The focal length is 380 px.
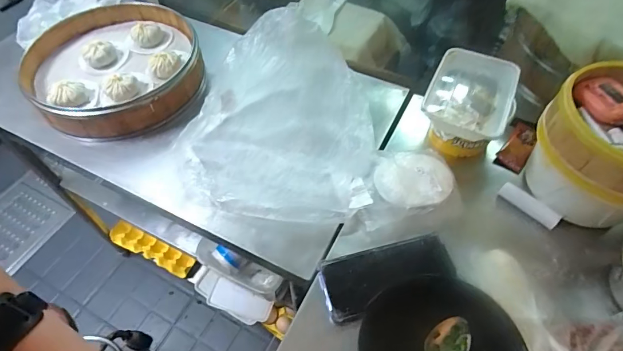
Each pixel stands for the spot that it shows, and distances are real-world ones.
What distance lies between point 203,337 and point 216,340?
45 millimetres

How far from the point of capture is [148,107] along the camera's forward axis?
60.6 cm

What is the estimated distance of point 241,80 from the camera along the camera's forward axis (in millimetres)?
608

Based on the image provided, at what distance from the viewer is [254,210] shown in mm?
545

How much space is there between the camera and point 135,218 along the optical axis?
92.2cm

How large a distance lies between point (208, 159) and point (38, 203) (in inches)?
47.76

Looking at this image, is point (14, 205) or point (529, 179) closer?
point (529, 179)

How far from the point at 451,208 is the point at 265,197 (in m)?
0.261

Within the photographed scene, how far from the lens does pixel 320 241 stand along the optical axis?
1.696 ft

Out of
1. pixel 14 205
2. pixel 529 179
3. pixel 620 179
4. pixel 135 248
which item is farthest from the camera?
pixel 14 205

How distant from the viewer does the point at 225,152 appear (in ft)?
1.963

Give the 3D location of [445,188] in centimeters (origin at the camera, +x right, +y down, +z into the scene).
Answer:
(18.9, 1.8, 53.7)

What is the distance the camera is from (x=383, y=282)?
46.1cm

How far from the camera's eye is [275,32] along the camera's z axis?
1.809 feet

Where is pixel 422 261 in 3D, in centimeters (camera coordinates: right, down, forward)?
(13.7, 10.6, 47.1)

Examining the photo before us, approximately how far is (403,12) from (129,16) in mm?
1534

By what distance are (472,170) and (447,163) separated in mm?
39

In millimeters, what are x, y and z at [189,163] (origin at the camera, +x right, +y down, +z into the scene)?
(-183, -18, 574)

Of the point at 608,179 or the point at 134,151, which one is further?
the point at 134,151

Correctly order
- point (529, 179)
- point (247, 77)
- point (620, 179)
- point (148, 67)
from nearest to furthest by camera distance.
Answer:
1. point (620, 179)
2. point (529, 179)
3. point (247, 77)
4. point (148, 67)

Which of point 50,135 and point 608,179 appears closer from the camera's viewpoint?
point 608,179

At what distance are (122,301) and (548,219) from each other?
126.5cm

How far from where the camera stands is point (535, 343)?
0.390m
